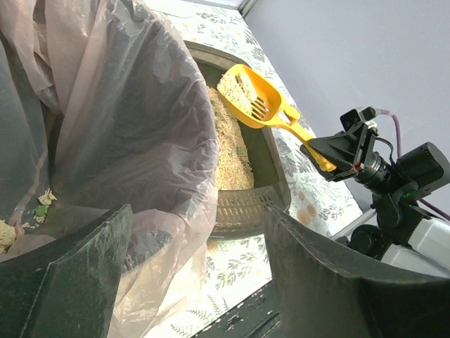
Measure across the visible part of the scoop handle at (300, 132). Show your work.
Physical size ≈ 12.8 cm
Opposite edges: (284, 108), (326, 171)
Size in the image = √((326 − 284)² + (171 − 108)²) = 76 px
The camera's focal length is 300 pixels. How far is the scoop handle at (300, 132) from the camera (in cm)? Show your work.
Depth = focal length × physical size ÷ size in the image = 300 × 12.8 ÷ 76 = 50.5 cm
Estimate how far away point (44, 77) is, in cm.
25.8
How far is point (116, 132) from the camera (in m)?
0.29
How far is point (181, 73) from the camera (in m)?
0.24
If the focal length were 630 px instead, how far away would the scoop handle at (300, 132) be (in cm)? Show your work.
Depth = focal length × physical size ÷ size in the image = 630 × 12.8 ÷ 76 = 106.1 cm
